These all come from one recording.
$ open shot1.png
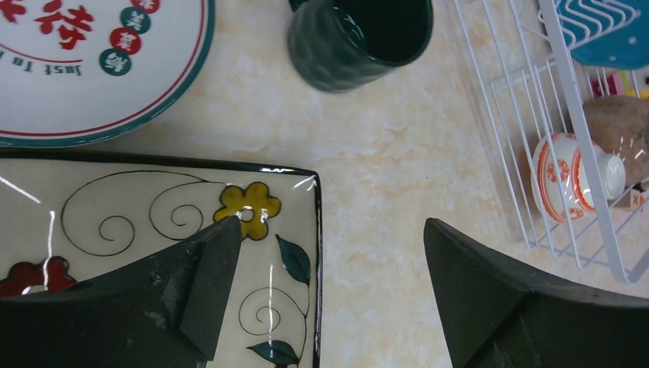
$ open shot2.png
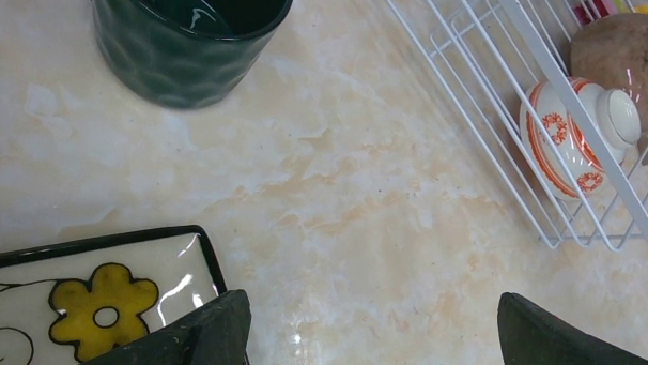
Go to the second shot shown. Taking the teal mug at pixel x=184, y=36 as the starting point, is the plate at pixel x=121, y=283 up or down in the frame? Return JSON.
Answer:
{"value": "down"}
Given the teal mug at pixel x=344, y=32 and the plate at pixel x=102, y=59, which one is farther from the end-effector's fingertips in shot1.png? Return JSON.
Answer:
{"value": "plate"}
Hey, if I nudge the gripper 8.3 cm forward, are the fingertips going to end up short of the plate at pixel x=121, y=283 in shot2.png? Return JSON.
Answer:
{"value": false}
